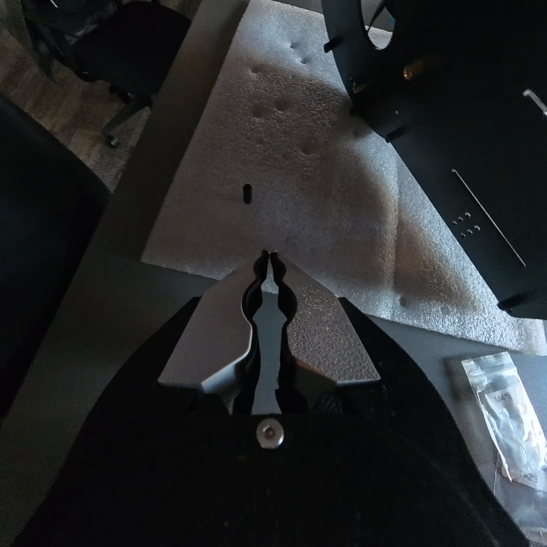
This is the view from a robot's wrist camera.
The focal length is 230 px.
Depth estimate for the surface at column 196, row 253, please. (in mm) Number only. 158
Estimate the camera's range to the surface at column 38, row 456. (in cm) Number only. 11.9
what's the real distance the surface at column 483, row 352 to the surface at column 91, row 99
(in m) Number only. 2.191
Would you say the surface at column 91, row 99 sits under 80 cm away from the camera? Nope
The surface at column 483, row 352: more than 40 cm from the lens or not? Nope
